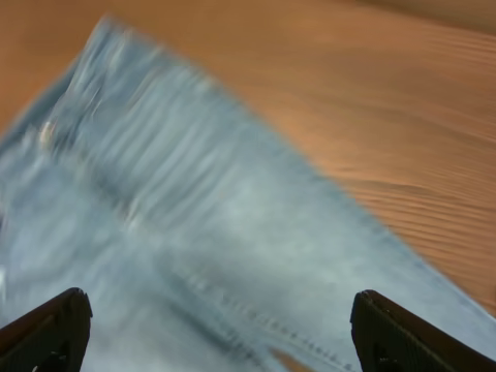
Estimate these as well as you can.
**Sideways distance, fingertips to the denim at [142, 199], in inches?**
Left 4.2 in

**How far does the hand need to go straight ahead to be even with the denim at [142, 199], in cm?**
About 32.5 cm

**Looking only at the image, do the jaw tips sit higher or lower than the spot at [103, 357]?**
Higher

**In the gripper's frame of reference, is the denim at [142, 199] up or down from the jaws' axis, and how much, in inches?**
Down 5.2 in

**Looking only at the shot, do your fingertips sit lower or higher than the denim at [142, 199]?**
Lower

